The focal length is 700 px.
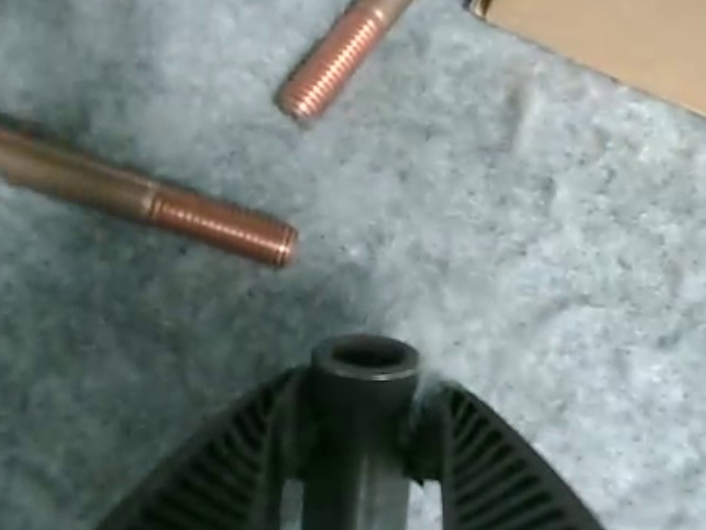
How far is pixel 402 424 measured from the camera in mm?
116

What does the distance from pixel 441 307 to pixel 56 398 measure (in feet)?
0.246

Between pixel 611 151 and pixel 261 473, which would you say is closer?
pixel 261 473

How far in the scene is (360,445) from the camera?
11.3cm

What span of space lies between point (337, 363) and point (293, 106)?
0.062 metres

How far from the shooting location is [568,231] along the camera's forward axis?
0.498 feet

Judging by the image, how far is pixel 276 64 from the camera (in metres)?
0.155

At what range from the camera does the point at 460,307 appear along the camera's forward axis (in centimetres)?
14.5

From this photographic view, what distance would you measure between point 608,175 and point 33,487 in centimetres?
13.2

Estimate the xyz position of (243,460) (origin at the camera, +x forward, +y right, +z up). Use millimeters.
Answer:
(100, -15, -27)

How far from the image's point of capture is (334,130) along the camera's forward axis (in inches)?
5.99

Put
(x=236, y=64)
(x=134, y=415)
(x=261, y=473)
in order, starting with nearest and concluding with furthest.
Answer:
(x=261, y=473), (x=134, y=415), (x=236, y=64)

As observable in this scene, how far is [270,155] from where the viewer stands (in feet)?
0.490

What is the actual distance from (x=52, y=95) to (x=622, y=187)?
0.124 metres

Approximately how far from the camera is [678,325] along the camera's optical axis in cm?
15.0

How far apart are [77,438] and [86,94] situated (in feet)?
0.227

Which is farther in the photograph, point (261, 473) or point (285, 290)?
point (285, 290)

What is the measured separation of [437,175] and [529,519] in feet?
0.268

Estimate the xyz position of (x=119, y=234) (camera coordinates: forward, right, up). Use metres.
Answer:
(0.143, -0.046, 0.006)

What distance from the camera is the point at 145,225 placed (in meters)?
0.142

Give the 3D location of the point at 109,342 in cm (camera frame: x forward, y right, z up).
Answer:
(13.7, -4.6, -1.5)

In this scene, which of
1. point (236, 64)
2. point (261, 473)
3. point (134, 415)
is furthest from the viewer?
point (236, 64)

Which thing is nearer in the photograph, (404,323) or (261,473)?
(261,473)
